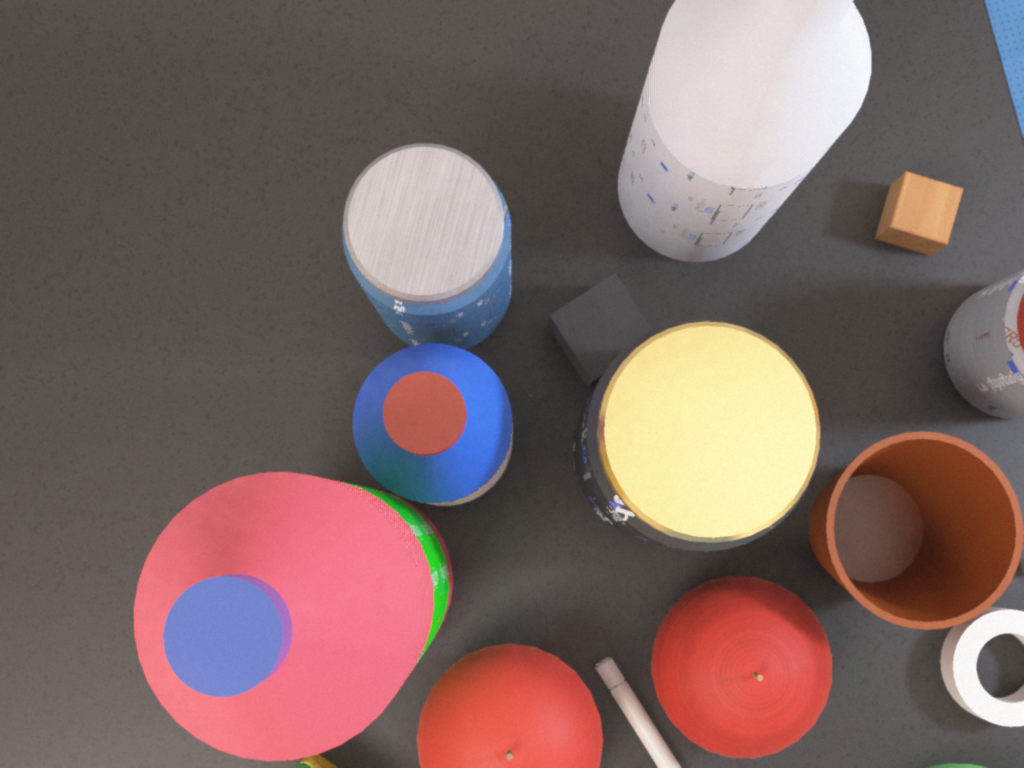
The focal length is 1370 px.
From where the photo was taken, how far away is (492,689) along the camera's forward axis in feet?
1.907

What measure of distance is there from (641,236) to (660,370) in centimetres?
16.6

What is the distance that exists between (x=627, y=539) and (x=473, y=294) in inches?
6.98

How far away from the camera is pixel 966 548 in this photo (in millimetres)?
605

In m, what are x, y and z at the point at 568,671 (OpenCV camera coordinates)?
(0.025, 0.126, 0.603)

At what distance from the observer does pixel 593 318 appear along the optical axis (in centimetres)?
63.0

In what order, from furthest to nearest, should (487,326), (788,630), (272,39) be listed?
(272,39) > (487,326) > (788,630)

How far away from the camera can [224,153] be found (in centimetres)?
67.4

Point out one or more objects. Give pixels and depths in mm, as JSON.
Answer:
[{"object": "block", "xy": [919, 213], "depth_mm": 643}, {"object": "jar", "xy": [697, 437], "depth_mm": 510}]

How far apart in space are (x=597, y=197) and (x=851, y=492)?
187mm

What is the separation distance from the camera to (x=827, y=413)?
0.661m

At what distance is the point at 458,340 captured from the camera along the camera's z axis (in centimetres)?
62.1

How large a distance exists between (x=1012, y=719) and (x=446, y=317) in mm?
323

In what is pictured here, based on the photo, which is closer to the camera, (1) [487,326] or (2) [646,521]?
(2) [646,521]

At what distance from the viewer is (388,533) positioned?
1.385ft

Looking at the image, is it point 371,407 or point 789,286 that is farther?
point 789,286

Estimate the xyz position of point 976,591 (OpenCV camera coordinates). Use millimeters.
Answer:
(194, 87, 575)

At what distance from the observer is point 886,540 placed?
0.651 m
